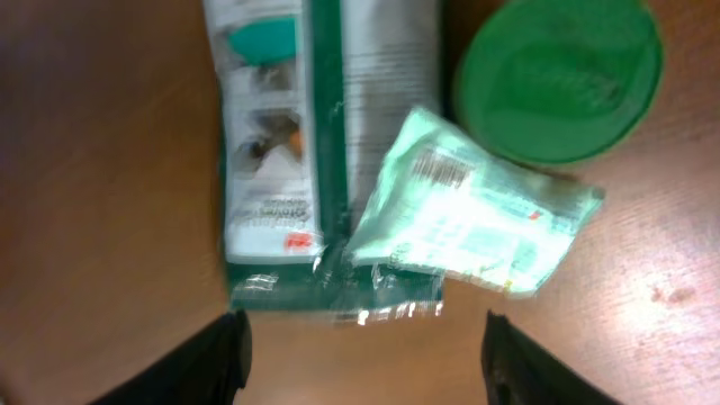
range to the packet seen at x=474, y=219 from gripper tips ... 11 cm.
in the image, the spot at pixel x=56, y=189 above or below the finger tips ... Above.
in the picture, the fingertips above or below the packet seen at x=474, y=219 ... Below.
